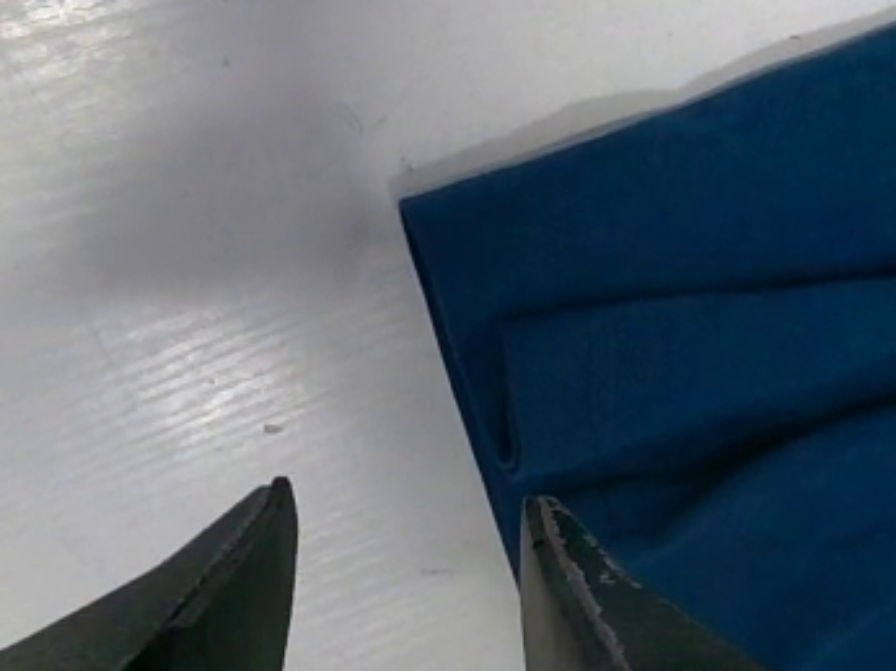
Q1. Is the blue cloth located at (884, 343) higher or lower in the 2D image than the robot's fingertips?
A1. higher

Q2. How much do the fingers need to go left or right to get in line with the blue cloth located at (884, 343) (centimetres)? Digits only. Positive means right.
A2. +11.2

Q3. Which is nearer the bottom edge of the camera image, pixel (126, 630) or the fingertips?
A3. pixel (126, 630)

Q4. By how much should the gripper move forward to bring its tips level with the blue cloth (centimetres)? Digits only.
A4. 8.8

